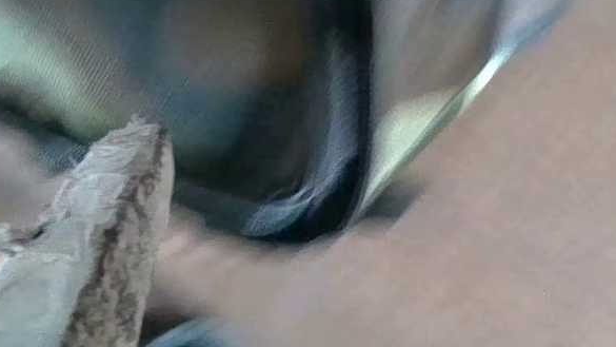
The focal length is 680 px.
Query: Which is closer to the camera if you compare the spot at pixel column 331, row 345 and the spot at pixel column 539, row 270?
Result: The spot at pixel column 539, row 270 is nearer the lens.
Query: How far does the camera sit from the spot at pixel column 147, row 12 (cm)?
Result: Looks like 20.8 cm.
Query: From this vantage point, how far off is the spot at pixel column 57, row 60 (cm)?
Result: I'd estimate 24.4 cm.
Query: So how far away from us is the spot at pixel column 547, row 300 in this picture (cm)?
Result: Roughly 37.1 cm.
